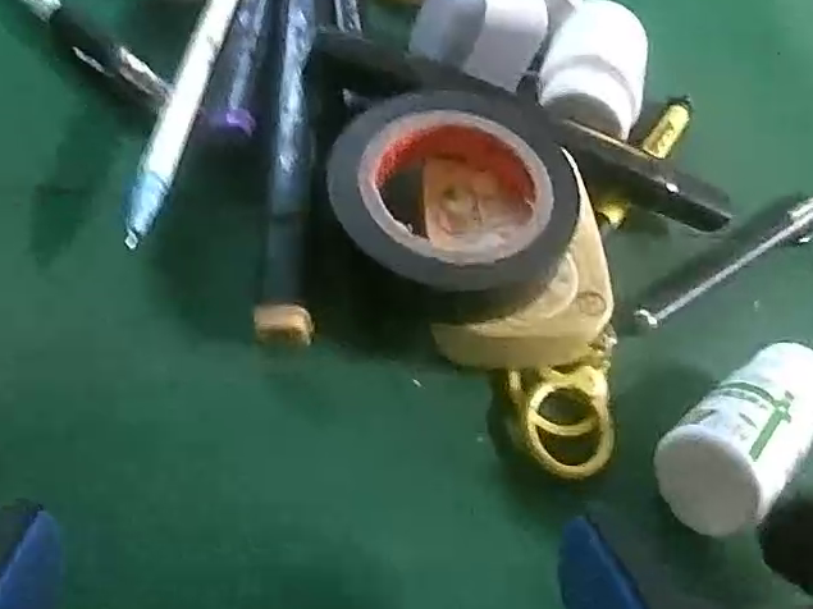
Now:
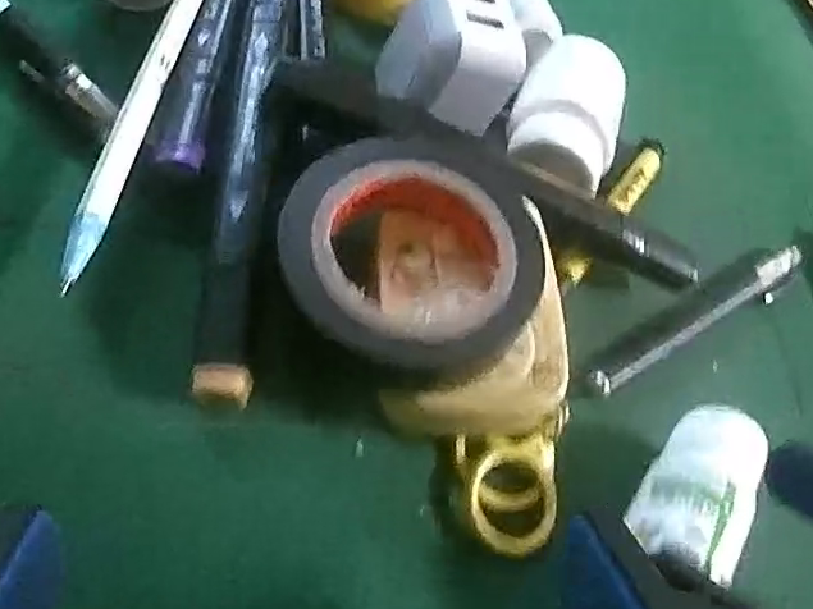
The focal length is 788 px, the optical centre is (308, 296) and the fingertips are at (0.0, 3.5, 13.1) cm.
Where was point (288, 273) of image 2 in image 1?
[339, 215]
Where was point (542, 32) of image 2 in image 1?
out of view
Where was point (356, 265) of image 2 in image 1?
[403, 209]
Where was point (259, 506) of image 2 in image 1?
[321, 440]
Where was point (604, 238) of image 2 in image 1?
[638, 181]
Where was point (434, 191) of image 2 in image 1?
[471, 137]
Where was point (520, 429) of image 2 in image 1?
[570, 358]
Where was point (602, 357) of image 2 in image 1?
[646, 295]
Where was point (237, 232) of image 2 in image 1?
[289, 185]
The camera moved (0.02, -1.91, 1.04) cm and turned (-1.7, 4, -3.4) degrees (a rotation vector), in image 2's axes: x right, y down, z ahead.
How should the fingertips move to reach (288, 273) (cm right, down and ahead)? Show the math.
In image 1: (339, 215)
Lens distortion: small
With the camera's turn undone = (339, 215) rotated by (1.7, -4, 3.4) degrees = (289, 192)
Parallax in y = 192 - 273 = -81 px
Pixels from centre = 192 - 296 = -104 px
Depth = (focal length × move down - pixels from centre × move ahead) / parallax = (788 × (-1.91) - (-104) × 1.04) / (-81) = (-1505.08 - (-108.16)) / (-81) = -1396.92 / (-81) = 17.2 cm
Right of the camera = (x - centre x) × depth / focal length = (288 - 308) × 17.2 / 788 = -0.4 cm
Down from the camera = (y - centre y) × depth / focal length = (273 - 296) × 17.2 / 788 = -0.5 cm
Offset = (right, down, depth) - fingertips = (-0.4, -0.5, 17.2) - (0.0, 3.5, 13.1) = (-0.4, -4.0, 4.1) cm
Would closing now pinch that exact spot? no
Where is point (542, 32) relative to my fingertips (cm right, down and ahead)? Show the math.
In image 1: out of view, so can't triangulate
Depth by eye ≈ 25.2 cm
Right of the camera ≈ 8.0 cm
Down from the camera ≈ -9.1 cm
Offset = (right, down, depth) - fingertips = (8.0, -9.1, 25.2) - (0.0, 3.5, 13.1) = (8.0, -12.6, 12.1) cm
Would closing now pinch that exact spot? no
